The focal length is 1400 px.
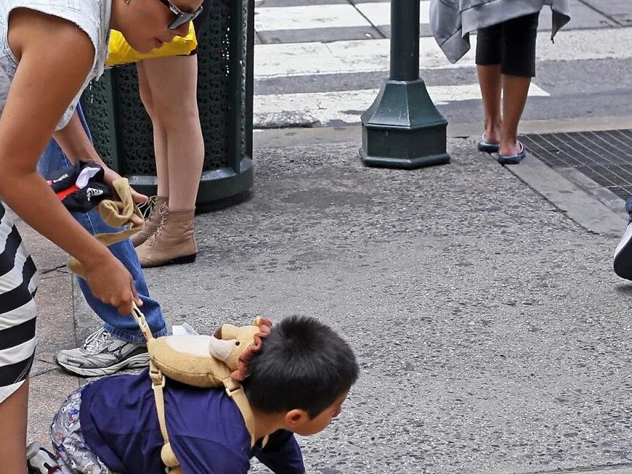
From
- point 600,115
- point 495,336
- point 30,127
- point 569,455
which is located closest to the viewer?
point 30,127

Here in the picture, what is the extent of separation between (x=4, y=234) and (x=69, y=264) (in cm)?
18

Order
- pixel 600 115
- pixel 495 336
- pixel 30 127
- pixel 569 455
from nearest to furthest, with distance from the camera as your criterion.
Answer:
pixel 30 127 < pixel 569 455 < pixel 495 336 < pixel 600 115

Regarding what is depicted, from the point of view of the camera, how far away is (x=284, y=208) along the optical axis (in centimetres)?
542

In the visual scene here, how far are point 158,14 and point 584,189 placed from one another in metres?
3.14

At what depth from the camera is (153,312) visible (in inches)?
150

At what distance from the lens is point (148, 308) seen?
3784 millimetres

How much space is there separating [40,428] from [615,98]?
4.88 meters

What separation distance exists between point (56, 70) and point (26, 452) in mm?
914

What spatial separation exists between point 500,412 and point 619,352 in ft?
1.80

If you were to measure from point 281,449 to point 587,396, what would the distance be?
115cm

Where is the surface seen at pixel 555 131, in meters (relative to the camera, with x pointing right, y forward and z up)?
(1.11, 6.51, 0.49)

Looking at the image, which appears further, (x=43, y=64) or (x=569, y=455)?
(x=569, y=455)

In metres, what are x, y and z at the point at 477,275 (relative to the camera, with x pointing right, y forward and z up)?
(0.53, 4.64, -0.13)

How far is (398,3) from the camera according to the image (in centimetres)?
591

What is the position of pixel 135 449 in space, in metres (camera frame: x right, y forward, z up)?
(-0.38, 2.93, -0.45)

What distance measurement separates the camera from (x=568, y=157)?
6054mm

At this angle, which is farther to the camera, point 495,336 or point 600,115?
point 600,115

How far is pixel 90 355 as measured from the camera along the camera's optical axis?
3.94 meters

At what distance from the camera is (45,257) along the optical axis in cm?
494

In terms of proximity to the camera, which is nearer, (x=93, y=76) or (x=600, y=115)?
(x=93, y=76)

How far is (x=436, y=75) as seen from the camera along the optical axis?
26.9 ft

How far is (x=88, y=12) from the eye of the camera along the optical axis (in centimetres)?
266
